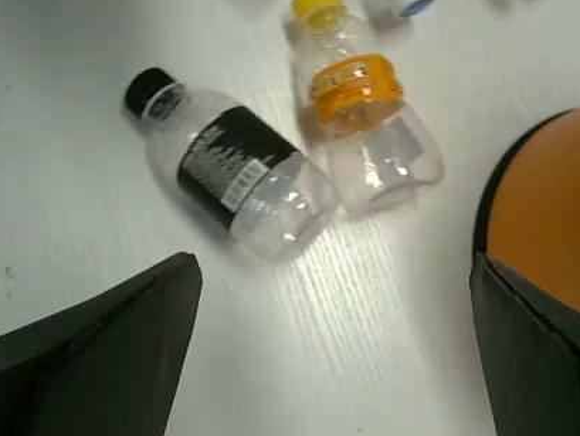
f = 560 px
1. To swap the yellow-capped bottle located at column 360, row 107 and the black-labelled bottle located at column 230, row 171, which way should someone at the camera slide the yellow-capped bottle located at column 360, row 107, right or left?
left
2. With x counting up from the image's left edge, would assigning the black-labelled bottle located at column 230, row 171's x to the yellow-capped bottle located at column 360, row 107 by mistake give an x that is too large or too small?
too small
